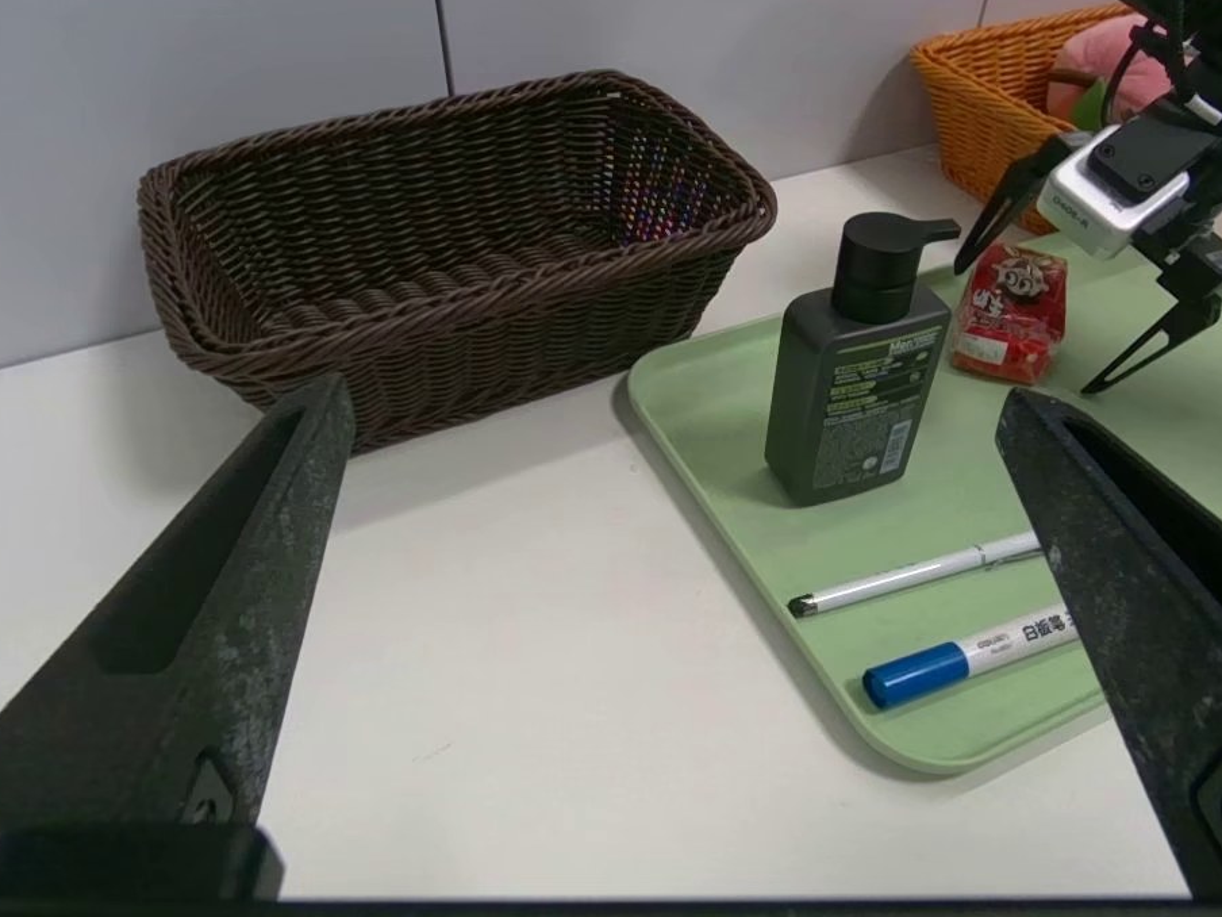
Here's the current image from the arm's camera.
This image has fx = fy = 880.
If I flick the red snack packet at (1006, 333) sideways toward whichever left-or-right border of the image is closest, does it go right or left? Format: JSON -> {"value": "right"}
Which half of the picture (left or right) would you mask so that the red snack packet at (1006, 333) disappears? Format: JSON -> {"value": "right"}
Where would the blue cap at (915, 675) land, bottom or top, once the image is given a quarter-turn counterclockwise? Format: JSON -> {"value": "top"}
